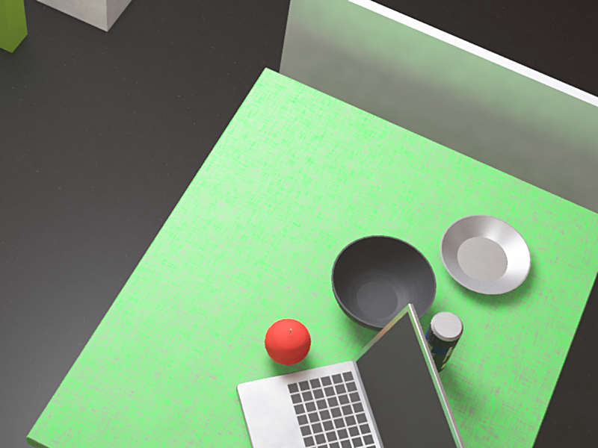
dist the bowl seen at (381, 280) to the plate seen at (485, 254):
0.20 metres.
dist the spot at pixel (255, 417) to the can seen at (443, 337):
0.33 metres.
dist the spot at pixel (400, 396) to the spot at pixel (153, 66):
1.83 metres.
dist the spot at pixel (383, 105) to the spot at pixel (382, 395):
0.74 metres.
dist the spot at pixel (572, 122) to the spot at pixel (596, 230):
0.21 metres.
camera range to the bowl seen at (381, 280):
2.04 metres.
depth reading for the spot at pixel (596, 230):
2.15 metres.
